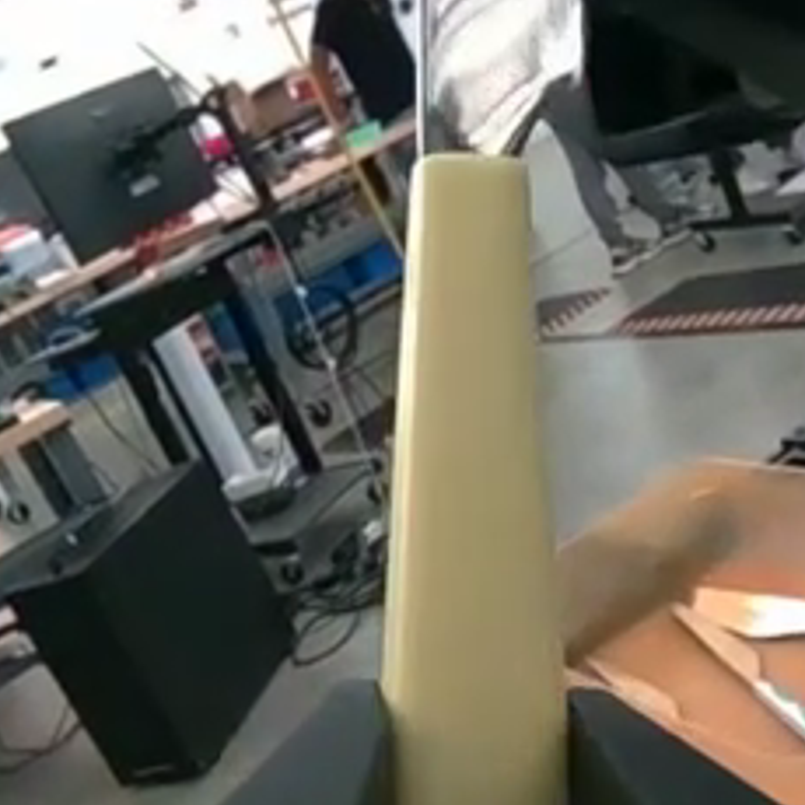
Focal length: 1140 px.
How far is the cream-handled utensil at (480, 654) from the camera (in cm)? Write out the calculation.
True size ≈ 1.5 cm
Endpoints: (383, 654), (561, 654)
Size in the image = 561 − 383 = 178 px
Distance = focal length × true size ÷ size in the image = 1140 × 1.5 ÷ 178 = 9.6 cm
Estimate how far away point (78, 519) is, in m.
2.809
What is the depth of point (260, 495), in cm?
388.5
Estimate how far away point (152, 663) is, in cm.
257.9
